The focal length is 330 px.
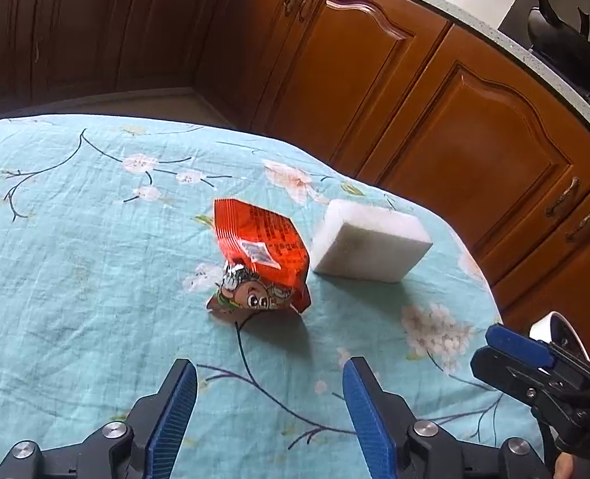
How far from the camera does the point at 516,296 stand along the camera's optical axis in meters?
0.603

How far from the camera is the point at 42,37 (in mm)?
673

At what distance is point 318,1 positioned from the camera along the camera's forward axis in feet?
2.455

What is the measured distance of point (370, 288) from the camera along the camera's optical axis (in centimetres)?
23.9

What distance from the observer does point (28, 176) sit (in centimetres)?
17.9

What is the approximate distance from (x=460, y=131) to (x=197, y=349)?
0.675 meters

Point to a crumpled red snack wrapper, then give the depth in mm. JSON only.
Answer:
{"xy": [259, 259], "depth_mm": 164}

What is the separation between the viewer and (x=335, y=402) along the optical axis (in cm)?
16.6

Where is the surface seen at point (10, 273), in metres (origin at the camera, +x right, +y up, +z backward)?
(-0.153, -0.013, -0.133)

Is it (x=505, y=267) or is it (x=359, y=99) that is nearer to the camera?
(x=505, y=267)

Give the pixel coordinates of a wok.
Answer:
(571, 52)

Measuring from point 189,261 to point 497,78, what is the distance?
2.190 ft

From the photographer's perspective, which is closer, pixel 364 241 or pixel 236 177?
pixel 364 241

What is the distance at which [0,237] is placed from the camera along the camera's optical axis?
142 mm

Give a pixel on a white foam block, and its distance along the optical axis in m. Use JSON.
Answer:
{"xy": [371, 246], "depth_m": 0.221}

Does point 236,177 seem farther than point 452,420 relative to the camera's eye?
Yes

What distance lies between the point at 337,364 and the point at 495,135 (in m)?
0.611

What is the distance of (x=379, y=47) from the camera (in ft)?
2.251

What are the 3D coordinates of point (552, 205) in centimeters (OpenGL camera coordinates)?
(50.1, 8.3, -50.9)

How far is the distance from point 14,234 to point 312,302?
7.53 inches
